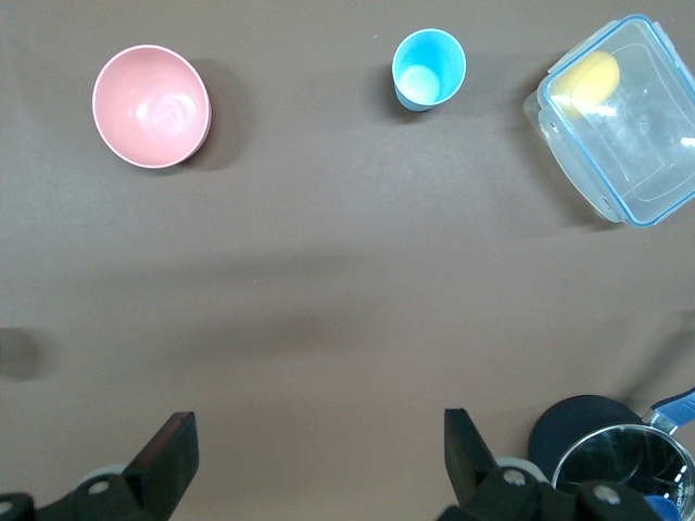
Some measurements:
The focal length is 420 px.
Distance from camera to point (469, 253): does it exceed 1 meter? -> No.
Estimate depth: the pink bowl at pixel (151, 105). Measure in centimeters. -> 50.7
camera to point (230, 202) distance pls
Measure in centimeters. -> 53.5
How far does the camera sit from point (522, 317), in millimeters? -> 549
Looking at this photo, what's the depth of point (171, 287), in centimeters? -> 55.3
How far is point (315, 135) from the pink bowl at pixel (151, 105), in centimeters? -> 20.2
